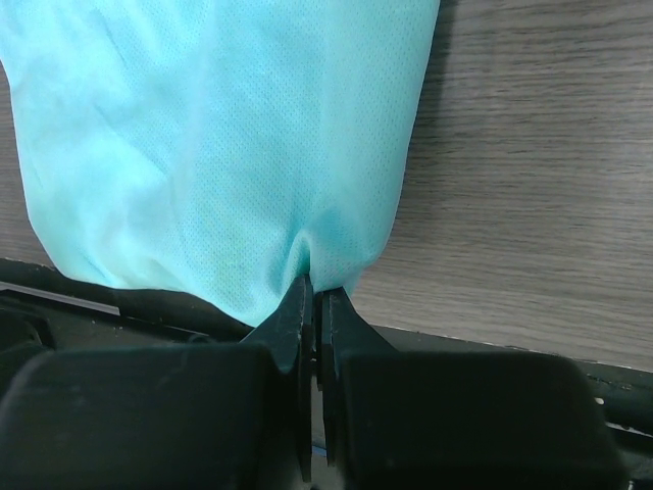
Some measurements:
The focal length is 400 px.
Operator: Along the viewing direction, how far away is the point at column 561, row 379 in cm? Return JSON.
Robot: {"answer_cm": 3.3}
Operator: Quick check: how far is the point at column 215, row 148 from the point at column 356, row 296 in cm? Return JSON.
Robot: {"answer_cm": 9.8}
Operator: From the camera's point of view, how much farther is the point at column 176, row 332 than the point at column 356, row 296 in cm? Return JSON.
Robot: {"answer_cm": 8.1}
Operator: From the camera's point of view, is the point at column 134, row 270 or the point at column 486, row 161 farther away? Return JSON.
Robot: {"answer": "point at column 134, row 270"}
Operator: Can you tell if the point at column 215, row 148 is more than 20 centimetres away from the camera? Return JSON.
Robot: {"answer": false}
